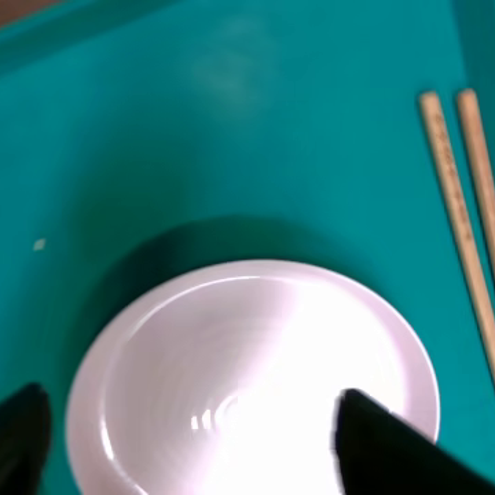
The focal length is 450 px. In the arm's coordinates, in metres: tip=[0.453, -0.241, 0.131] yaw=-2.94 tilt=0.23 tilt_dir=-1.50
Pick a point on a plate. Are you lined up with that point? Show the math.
Plate: at (219, 366)
Spot straight below the gripper: (184, 257)
Offset right in the image ≈ 0.019 m
Offset up in the image ≈ -0.058 m
Image right, in the arm's axes = (cos(yaw), sin(yaw)) = (cos(-2.94), sin(-2.94)) = (-0.980, -0.200)
Image up, in the arm's axes = (-sin(yaw), cos(yaw)) = (0.200, -0.980)
Move = offset right × image right + offset up × image up = 0.019 × (-0.980, -0.200) + (-0.058) × (0.200, -0.980) = (-0.030, 0.053) m
New position = tip + move = (0.453, -0.241) + (-0.030, 0.053) = (0.423, -0.188) m
Distance to move = √((-0.030)² + 0.053²) = 0.061 m
Lined up (within 0.02 m)? 0.061 ≥ 0.02, so no
